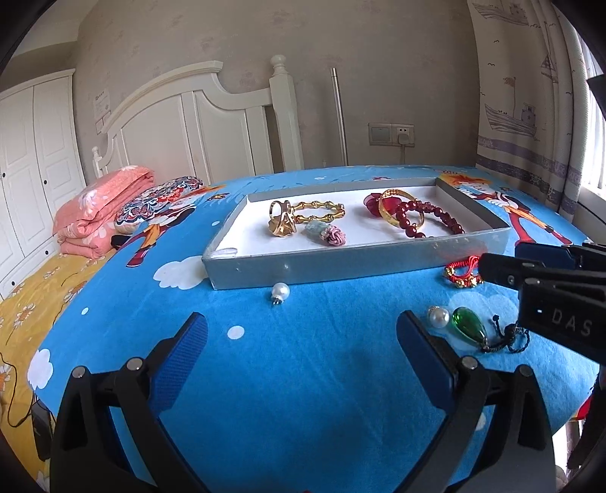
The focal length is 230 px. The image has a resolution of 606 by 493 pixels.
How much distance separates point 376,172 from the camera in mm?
469

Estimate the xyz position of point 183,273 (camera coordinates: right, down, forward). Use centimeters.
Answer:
(-12.7, 2.6, 22.5)

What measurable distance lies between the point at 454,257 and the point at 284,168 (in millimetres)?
782

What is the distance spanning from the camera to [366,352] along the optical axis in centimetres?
12.6

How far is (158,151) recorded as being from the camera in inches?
37.88

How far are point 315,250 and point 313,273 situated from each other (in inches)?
0.83

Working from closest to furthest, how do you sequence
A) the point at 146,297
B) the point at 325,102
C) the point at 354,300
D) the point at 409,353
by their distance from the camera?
1. the point at 409,353
2. the point at 354,300
3. the point at 146,297
4. the point at 325,102

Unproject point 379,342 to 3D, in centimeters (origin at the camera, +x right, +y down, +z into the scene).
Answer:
(4.8, 5.7, 13.1)

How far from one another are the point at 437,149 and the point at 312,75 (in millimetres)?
545

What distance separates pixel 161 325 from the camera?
16.2cm

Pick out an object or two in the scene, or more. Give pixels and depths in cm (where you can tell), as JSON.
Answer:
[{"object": "pearl", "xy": [280, 292], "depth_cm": 17.0}, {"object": "grey tray", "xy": [341, 261], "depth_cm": 17.6}, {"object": "green pendant", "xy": [469, 328], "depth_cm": 11.6}, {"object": "curtain", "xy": [530, 94]}, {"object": "white headboard", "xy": [197, 124], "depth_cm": 85.1}]

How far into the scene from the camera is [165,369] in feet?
0.221

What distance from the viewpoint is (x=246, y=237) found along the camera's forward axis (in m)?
0.266

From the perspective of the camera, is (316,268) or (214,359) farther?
(316,268)

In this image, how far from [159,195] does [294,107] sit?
22.13 inches

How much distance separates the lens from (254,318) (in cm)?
16.3

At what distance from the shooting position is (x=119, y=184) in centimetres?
82.8

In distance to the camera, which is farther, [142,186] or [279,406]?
[142,186]
